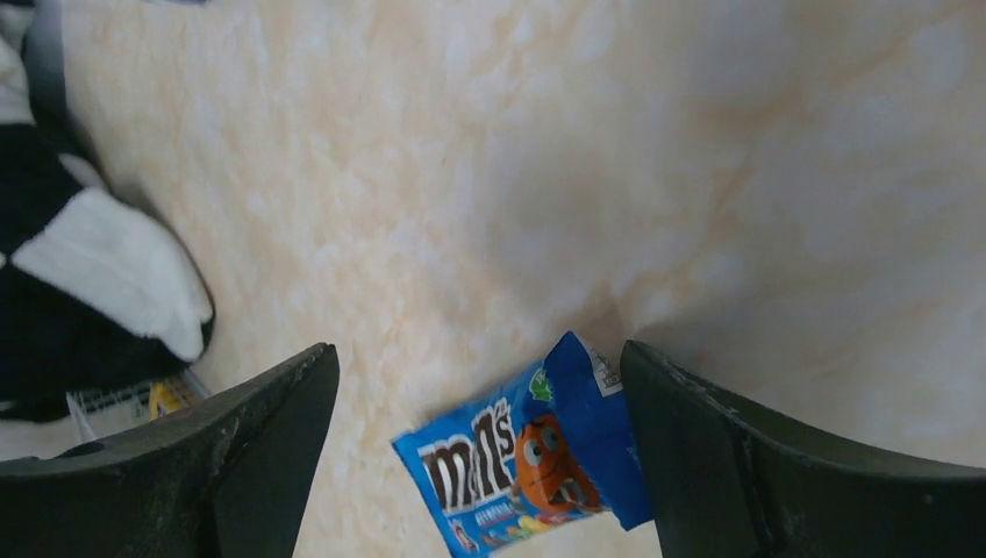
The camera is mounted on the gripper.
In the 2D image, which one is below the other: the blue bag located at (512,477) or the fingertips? the blue bag located at (512,477)
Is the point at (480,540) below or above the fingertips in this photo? below
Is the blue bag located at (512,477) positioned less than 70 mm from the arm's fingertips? yes
